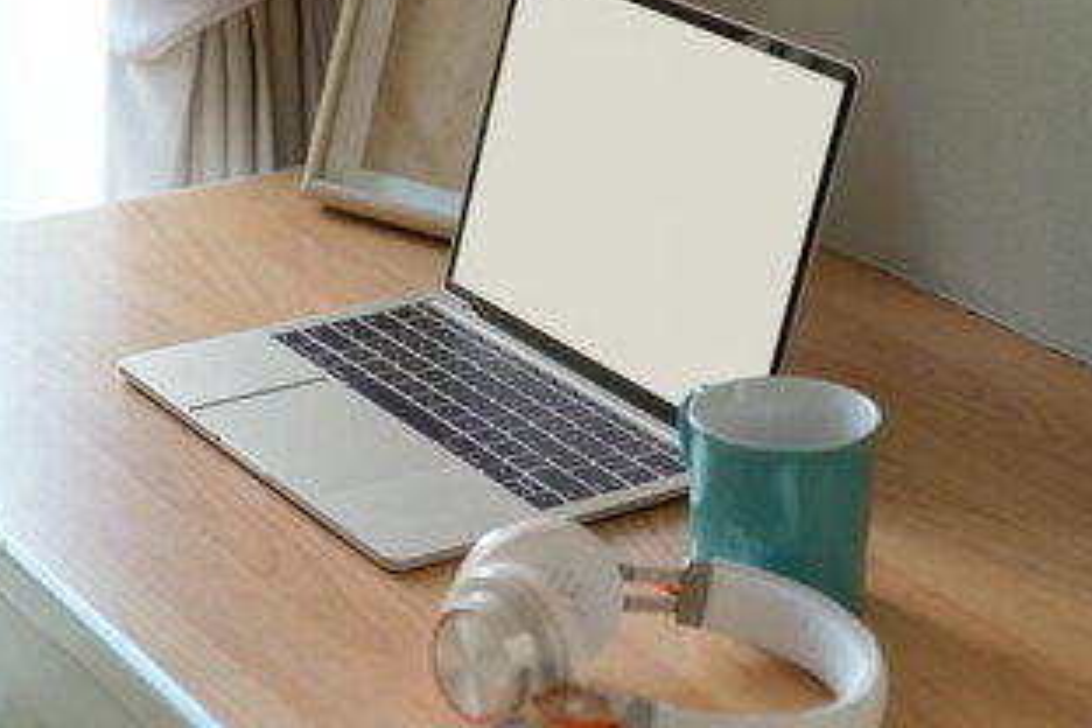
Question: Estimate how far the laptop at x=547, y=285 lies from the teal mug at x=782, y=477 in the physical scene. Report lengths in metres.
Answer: ~0.33 m.

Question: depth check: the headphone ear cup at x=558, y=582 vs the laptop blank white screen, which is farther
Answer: The laptop blank white screen.

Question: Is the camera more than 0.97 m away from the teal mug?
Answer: Yep.

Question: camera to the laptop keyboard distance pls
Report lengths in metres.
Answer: ~1.89 m.

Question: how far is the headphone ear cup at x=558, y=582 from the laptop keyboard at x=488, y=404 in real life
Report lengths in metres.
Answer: ~0.31 m.

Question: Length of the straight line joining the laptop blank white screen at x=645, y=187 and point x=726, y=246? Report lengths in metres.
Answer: ~0.07 m.

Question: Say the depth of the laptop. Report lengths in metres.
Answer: ~1.95 m.

